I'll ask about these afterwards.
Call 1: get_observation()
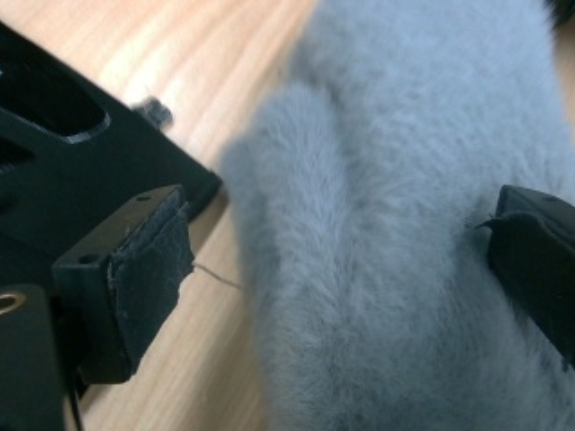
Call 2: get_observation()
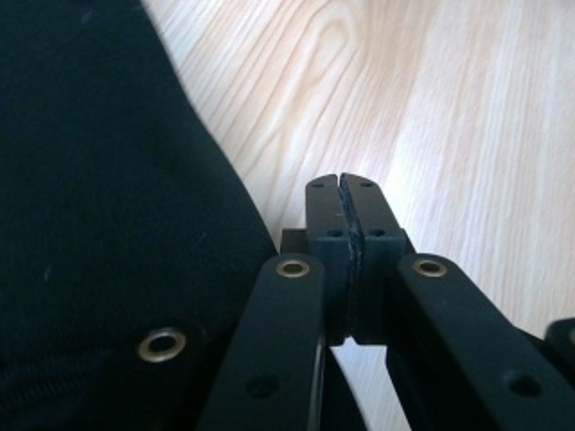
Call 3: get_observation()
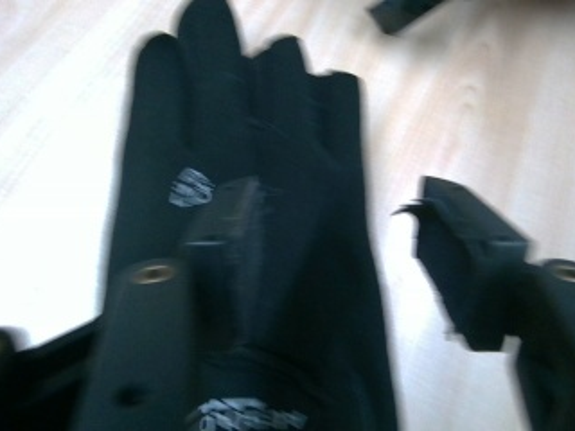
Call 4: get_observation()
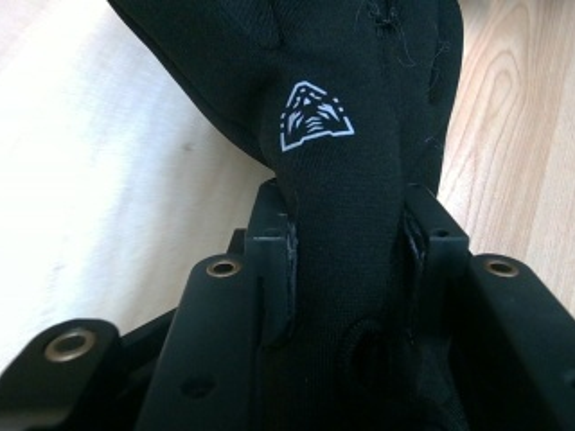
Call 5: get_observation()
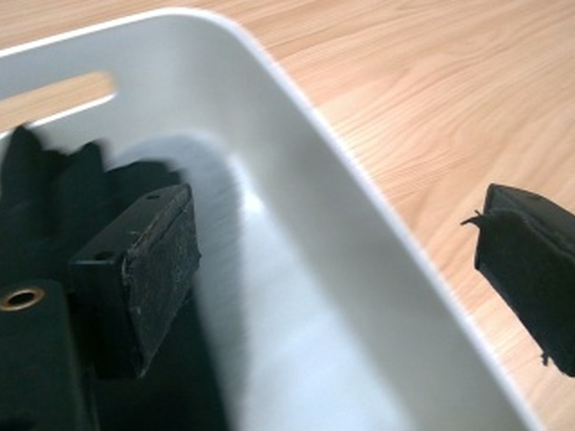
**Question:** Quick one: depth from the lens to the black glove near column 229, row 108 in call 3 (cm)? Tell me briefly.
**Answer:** Looks like 18 cm.

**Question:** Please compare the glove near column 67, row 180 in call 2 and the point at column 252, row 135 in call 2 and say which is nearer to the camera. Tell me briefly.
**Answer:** The glove near column 67, row 180 in call 2 is closer.

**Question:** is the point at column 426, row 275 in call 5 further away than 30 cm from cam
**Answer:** No

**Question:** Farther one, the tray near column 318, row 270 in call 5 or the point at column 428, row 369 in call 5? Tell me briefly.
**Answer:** The tray near column 318, row 270 in call 5 is further.

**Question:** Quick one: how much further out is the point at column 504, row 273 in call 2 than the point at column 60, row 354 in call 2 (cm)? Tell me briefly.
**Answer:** 4 cm more distance.

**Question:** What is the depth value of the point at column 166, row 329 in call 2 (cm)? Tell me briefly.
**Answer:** The depth is 6 cm.

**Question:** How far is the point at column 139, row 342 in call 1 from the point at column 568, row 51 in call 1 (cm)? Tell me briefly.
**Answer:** My estimate is 27 cm.

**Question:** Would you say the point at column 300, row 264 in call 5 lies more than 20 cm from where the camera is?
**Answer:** Yes

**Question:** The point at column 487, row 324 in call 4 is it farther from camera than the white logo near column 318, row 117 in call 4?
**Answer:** No

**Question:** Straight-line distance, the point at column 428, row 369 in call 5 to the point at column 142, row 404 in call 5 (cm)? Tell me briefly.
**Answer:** approx 14 cm

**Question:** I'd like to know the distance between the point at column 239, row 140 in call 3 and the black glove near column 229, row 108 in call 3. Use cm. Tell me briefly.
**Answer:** It comes to 2 cm.

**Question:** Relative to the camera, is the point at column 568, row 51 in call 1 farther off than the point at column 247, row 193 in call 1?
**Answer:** Yes

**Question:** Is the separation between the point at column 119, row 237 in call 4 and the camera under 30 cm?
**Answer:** Yes

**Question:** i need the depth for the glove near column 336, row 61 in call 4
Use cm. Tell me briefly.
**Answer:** Depth: 9 cm.

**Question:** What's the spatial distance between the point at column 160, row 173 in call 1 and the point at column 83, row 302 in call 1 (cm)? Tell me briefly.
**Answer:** I get 8 cm.

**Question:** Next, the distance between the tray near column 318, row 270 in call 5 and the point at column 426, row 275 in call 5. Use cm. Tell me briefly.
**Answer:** Straight line: 9 cm.

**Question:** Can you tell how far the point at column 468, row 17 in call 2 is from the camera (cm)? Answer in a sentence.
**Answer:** The camera is 16 cm from the point at column 468, row 17 in call 2.

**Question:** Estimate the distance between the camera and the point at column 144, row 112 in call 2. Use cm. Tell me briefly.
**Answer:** It's about 11 cm away.

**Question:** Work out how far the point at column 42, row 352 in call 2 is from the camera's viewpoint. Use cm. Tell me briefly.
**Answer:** Roughly 8 cm from the viewpoint.

